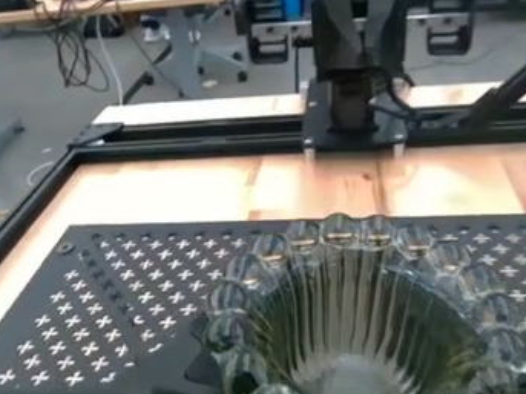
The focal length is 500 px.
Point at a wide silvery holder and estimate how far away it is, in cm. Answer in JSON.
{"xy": [367, 347], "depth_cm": 7.4}
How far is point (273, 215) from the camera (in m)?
0.523
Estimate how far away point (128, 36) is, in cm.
385.1
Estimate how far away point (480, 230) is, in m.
0.259
